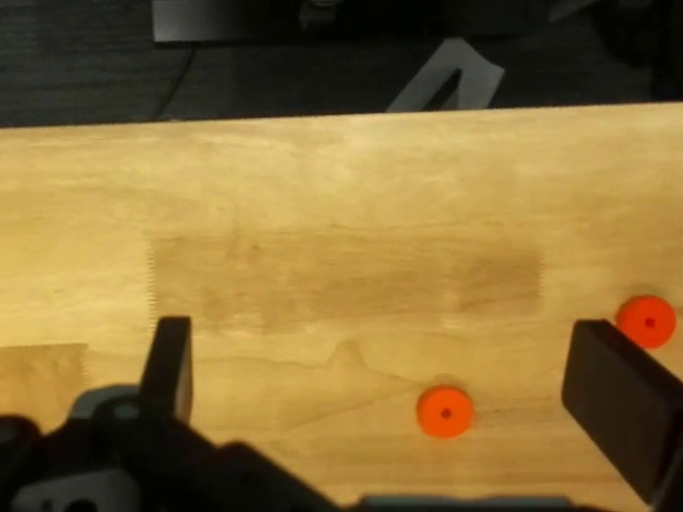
How far is the near-identical disc at 444,410 from where the picture was taken? Reply in plain English. Answer: Somewhere near 20.1 inches.
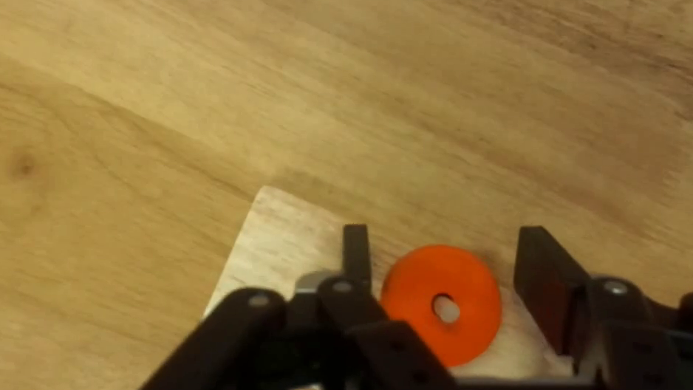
How far is the pale wooden board at 272,238 from where the picture was taken? Reply in plain English. Answer: Somewhere near 6.9 inches.
